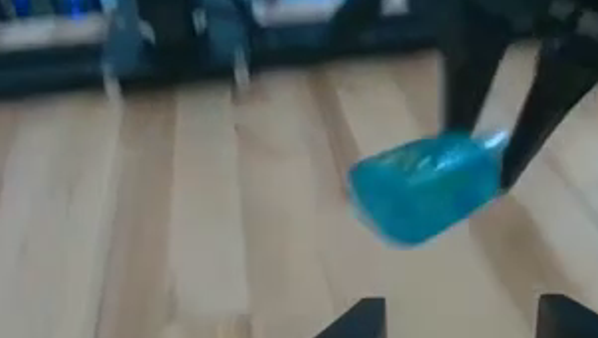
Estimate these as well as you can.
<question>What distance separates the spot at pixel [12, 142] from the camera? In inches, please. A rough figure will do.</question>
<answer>21 in</answer>
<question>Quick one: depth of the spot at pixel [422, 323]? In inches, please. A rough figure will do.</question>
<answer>13 in</answer>
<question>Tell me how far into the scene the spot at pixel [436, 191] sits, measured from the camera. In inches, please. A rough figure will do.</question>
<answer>9 in</answer>
